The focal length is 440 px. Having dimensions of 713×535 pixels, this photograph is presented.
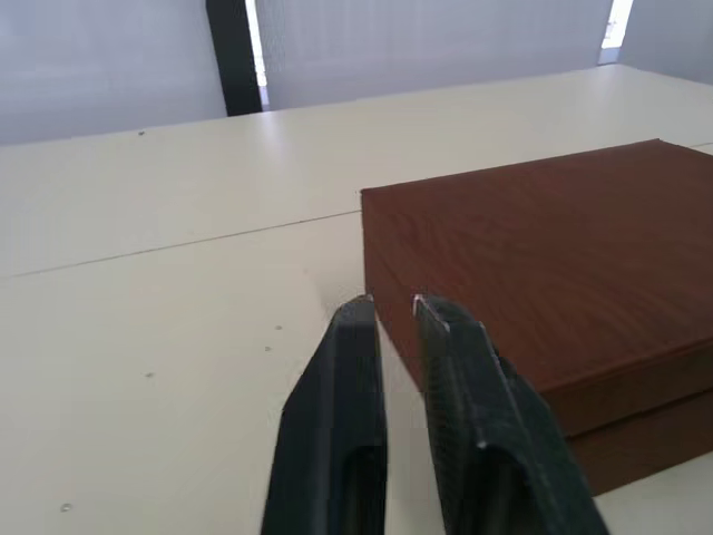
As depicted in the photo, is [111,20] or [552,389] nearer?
[552,389]

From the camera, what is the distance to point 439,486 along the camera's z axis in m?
0.075

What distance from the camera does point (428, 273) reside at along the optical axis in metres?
0.185

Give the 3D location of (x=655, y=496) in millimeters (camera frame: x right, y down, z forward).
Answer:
(123, 96, 181)

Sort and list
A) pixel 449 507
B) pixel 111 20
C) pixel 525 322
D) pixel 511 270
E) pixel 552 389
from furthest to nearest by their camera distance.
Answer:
pixel 111 20
pixel 511 270
pixel 525 322
pixel 552 389
pixel 449 507

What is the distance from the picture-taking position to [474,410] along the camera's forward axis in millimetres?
62

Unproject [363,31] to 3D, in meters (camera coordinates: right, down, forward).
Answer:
(0.007, -0.382, 0.719)

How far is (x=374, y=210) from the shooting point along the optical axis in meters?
0.233

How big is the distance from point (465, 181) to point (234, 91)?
0.570 m

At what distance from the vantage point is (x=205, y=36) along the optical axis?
65.8cm

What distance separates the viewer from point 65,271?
351mm

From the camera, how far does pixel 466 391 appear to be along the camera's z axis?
64 mm

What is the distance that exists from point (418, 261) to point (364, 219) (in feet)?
0.227

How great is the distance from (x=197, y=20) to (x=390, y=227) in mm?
607

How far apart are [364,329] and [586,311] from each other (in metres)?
0.114

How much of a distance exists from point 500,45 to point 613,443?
794mm

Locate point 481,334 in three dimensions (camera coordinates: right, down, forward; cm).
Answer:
(2.1, 1.2, 7.5)

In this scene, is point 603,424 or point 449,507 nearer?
point 449,507

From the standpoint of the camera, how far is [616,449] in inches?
6.35

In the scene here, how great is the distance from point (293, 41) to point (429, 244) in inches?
24.58

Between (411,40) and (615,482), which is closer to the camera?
(615,482)

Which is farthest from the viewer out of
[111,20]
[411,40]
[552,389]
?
[411,40]

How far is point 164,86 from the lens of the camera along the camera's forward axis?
674 mm
